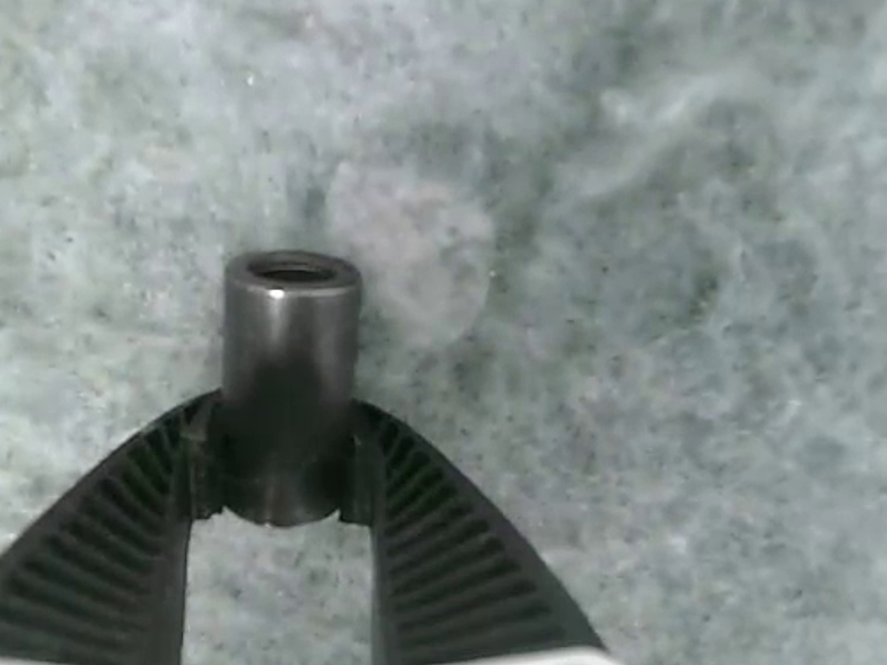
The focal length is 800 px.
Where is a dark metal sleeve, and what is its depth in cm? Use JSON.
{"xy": [292, 301], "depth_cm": 10.8}
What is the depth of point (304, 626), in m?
0.136
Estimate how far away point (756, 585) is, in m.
0.137
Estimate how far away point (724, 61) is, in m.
0.126
